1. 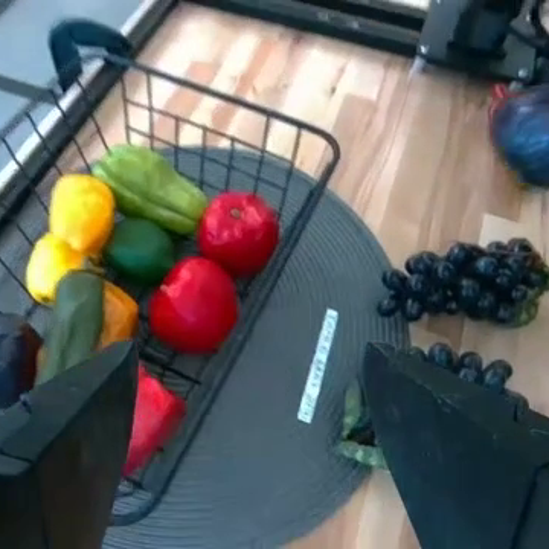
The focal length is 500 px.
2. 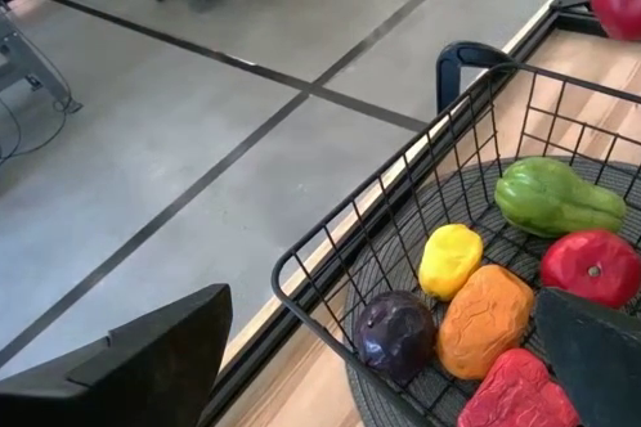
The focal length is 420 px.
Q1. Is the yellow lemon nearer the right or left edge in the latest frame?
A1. Right.

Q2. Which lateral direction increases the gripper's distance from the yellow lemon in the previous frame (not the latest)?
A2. Right.

